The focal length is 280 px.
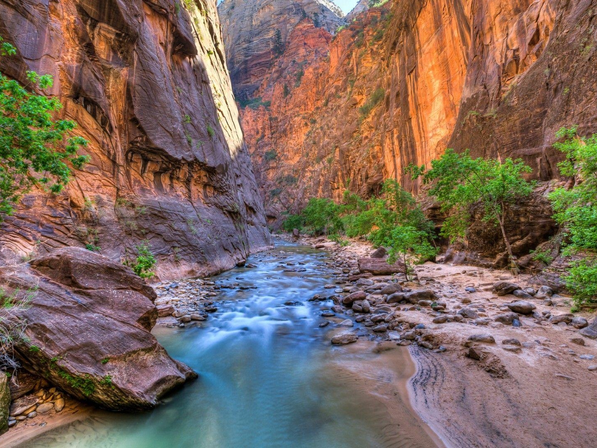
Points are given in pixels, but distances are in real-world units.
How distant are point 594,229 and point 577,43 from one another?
9009 mm

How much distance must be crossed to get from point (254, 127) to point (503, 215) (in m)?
75.1

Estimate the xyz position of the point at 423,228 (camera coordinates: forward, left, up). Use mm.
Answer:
(18920, -8355, -289)

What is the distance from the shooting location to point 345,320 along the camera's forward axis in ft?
26.2

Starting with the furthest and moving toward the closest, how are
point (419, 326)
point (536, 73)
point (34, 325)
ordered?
point (536, 73)
point (419, 326)
point (34, 325)

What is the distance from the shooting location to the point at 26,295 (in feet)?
13.1

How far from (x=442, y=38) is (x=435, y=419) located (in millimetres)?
27741

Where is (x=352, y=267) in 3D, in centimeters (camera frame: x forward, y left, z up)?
(1662, -317, -258)

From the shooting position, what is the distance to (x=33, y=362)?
3.68m

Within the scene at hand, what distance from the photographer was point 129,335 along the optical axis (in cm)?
443

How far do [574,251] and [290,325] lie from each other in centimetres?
747

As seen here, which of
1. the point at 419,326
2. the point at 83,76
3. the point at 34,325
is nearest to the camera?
the point at 34,325

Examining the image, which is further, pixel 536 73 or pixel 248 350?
pixel 536 73

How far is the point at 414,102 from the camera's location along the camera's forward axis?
2644 cm

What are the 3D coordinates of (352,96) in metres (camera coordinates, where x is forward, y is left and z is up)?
(44.59, -8.43, 20.44)

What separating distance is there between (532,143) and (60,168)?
17030 millimetres

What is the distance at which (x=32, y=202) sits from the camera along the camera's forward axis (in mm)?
8659

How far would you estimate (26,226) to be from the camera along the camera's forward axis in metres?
8.28

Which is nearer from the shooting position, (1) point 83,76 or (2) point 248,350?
(2) point 248,350

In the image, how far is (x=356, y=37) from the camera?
49.5 m

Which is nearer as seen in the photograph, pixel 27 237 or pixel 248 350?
pixel 248 350

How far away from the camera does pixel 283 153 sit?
69.5 m

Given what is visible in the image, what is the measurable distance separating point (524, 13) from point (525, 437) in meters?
20.6
